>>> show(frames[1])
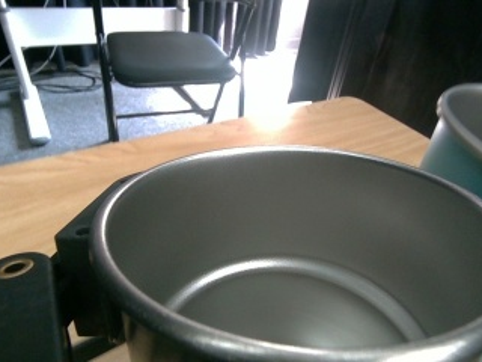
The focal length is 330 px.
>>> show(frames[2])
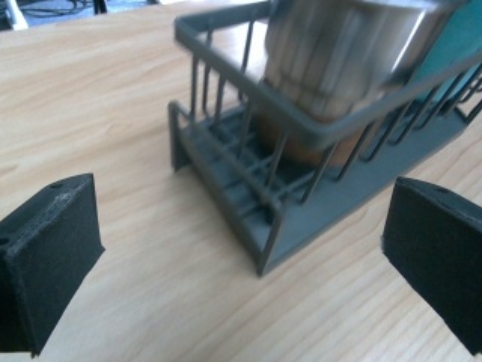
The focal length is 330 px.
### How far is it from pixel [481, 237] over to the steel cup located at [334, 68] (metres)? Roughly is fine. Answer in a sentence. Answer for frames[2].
The segment joining pixel [481, 237] and the steel cup located at [334, 68] has a length of 0.1 meters.

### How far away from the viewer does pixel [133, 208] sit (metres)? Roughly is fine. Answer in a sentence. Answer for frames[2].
The range from the camera to pixel [133, 208] is 0.2 meters.

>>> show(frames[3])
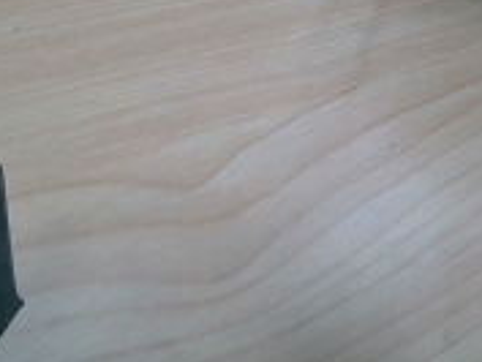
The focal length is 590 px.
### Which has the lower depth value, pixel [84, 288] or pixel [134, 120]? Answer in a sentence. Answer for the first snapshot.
Between pixel [84, 288] and pixel [134, 120], the one more in the foreground is pixel [84, 288].

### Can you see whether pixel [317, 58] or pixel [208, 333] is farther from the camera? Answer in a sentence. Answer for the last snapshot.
Between pixel [208, 333] and pixel [317, 58], the one that lies farther from the camera is pixel [317, 58].

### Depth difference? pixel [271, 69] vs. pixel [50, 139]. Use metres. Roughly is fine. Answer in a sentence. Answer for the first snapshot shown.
Compared with pixel [50, 139], pixel [271, 69] is farther from the lens by 0.8 meters.

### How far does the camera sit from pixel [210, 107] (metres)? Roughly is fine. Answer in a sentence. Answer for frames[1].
Pixel [210, 107] has a depth from the camera of 1.6 meters.

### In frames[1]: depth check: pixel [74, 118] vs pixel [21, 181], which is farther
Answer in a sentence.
As for pixel [74, 118] and pixel [21, 181], the farther away is pixel [74, 118].

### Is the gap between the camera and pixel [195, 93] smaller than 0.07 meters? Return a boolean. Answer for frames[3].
False

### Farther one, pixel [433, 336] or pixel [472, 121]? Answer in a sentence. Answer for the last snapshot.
Comparing how far pixel [433, 336] and pixel [472, 121] are from the camera, the farther is pixel [472, 121].

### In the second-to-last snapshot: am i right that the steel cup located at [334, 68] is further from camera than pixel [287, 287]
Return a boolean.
False

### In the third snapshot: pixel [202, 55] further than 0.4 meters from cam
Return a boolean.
False

